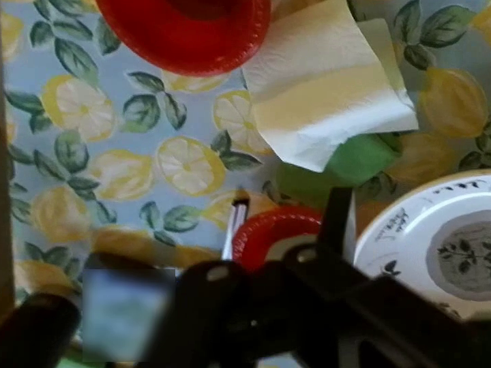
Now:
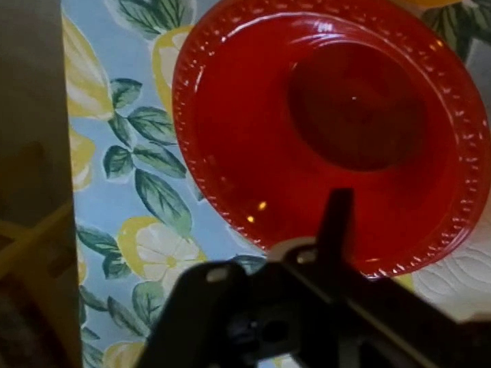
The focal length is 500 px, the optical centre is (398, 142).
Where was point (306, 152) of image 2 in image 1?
[173, 10]
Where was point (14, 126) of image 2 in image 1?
out of view
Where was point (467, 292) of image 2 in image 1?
[272, 79]
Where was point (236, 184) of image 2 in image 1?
[131, 23]
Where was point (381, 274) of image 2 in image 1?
[221, 65]
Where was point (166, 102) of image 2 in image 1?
out of view
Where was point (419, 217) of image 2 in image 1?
[238, 30]
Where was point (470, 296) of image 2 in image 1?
[274, 79]
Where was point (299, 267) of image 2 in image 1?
on the gripper
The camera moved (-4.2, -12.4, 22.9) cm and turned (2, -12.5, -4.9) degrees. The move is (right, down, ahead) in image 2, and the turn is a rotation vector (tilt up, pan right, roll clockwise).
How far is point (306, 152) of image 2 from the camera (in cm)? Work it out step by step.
In image 1: (173, 10)
Lens distortion: small
With the camera's turn undone = (173, 10) rotated by (-2, 12.5, 4.9) degrees = (306, 24)
Parallax in y = 24 - 152 = -128 px
Pixels from centre = 24 - 142 = -118 px
Depth = (focal length · move down - pixels from centre · move ahead) / parallax = (500 · (-12.4) - (-118) · 22.9) / (-128) = (-6200 - (-2702.2)) / (-128) = -3497.8 / (-128) = 27.3 cm
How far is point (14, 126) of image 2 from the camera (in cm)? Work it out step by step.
In image 1: out of view, so can't triangulate
Depth ≈ 146.1 cm
